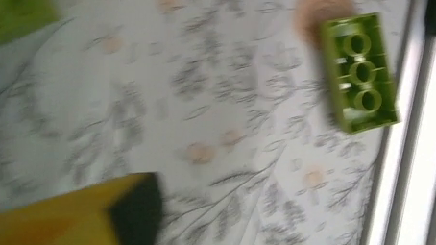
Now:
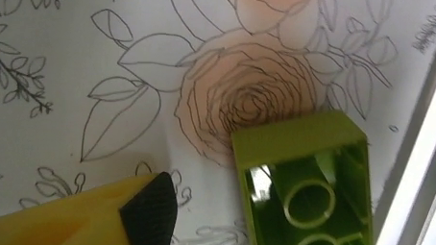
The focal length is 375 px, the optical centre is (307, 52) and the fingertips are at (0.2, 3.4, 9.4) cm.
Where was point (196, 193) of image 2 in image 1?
[302, 61]
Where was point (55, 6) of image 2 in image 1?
out of view
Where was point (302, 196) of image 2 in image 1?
[354, 41]
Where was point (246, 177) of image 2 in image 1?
[328, 35]
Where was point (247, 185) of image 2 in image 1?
[329, 38]
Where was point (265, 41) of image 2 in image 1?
out of view
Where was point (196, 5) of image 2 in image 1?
out of view
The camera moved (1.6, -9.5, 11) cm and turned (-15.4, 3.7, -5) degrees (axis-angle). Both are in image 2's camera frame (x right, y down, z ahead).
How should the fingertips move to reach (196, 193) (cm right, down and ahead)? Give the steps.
Match in image 1: (302, 61)
Lens distortion: small
Without the rotation = (302, 61) rotated by (15.4, -3.7, 5) degrees = (281, -43)
Disparity in y = -43 - 193 = -236 px
Pixels from centre = -43 - 52 = -95 px
Depth = (focal length * move down - pixels from centre * move ahead) / disparity = (375 * (-9.5) - (-95) * 11) / (-236) = (-3562.5 - (-1045)) / (-236) = -2517.5 / (-236) = 10.7 cm
Right of the camera = (x - centre x) * depth / focal length = (196 - 307) * 10.7 / 375 = -3.2 cm
Down from the camera = (y - centre y) * depth / focal length = (193 - 52) * 10.7 / 375 = 4.0 cm
From the fingertips = (right, down, depth) - fingertips = (-3.2, 4.0, 10.7) - (0.2, 3.4, 9.4) = (-3.4, 0.6, 1.3) cm
Between the fingers? maybe
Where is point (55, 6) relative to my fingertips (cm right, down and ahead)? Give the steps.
Match in image 1: out of view, so can't triangulate
Depth ≈ 8.6 cm
Right of the camera = (x - centre x) * depth / focal length = (55 - 307) * 8.6 / 375 = -5.8 cm
Down from the camera = (y - centre y) * depth / focal length = (6 - 52) * 8.6 / 375 = -1.1 cm
From the fingertips = (right, down, depth) - fingertips = (-5.8, -1.1, 8.6) - (0.2, 3.4, 9.4) = (-6.0, -4.5, -0.8) cm
Between the fingers? no
